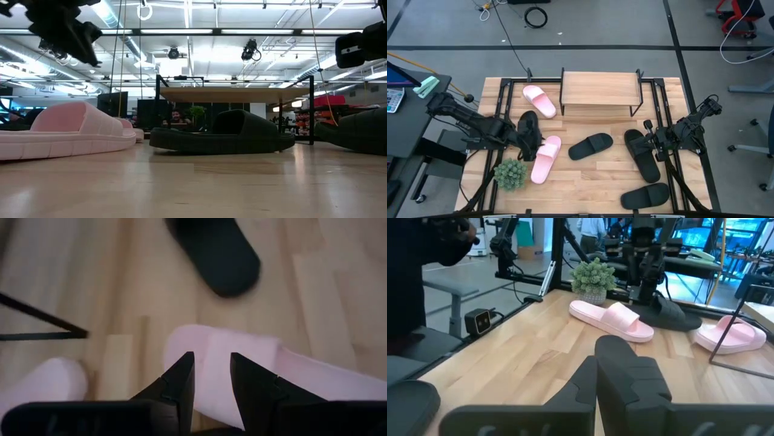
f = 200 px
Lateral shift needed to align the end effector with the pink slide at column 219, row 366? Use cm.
Right: 1.5cm.
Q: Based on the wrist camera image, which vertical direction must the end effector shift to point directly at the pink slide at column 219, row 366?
Down.
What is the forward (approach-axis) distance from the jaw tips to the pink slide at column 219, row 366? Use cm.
About 8.3cm.
